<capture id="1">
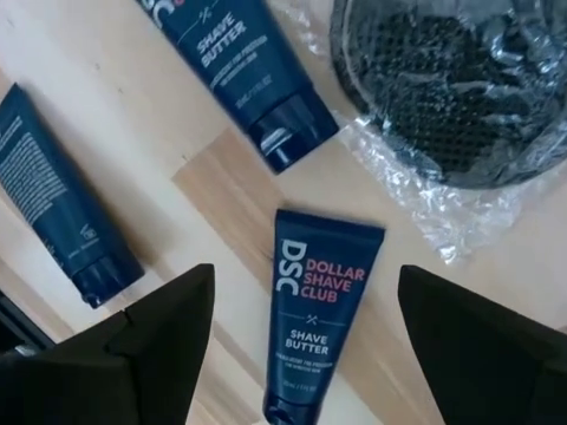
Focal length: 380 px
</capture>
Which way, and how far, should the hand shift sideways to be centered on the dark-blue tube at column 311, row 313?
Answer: right: 0.007 metres
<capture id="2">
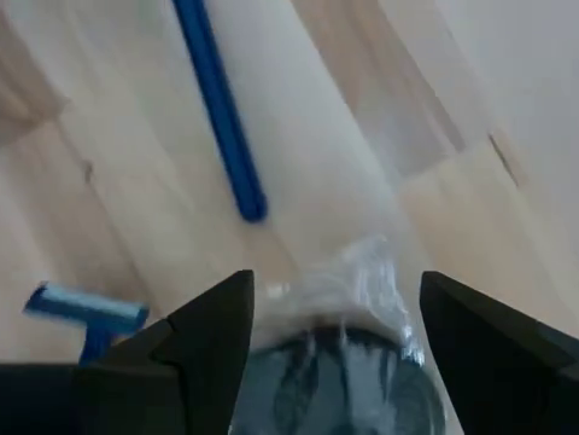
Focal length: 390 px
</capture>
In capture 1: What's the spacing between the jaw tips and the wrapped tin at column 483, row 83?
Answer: 0.079 metres
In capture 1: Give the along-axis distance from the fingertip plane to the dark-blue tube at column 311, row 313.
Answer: 0.042 metres
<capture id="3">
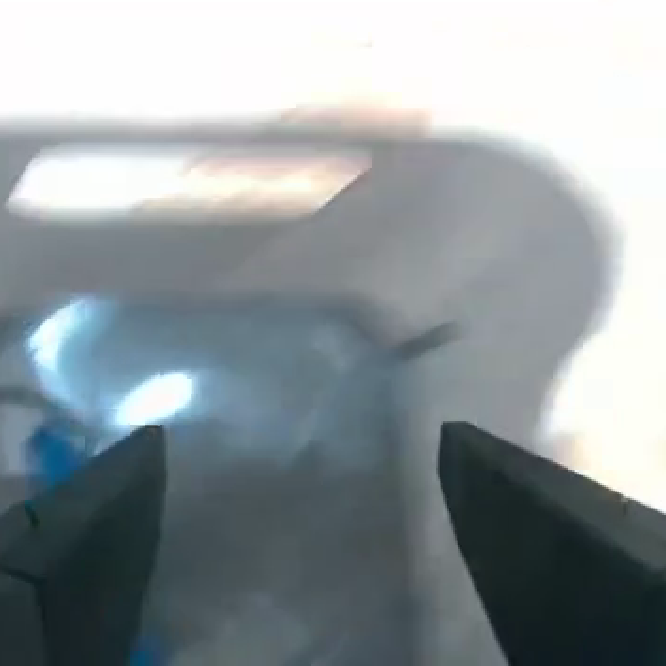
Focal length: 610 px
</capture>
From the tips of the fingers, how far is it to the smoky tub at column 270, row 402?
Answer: 0.059 metres
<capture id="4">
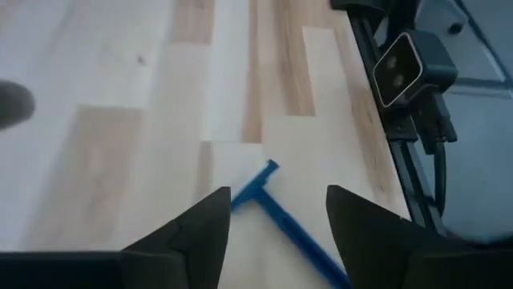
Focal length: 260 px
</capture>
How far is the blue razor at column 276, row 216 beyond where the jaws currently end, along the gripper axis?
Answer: 0.049 metres
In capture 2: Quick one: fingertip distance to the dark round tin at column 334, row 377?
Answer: 0.044 metres
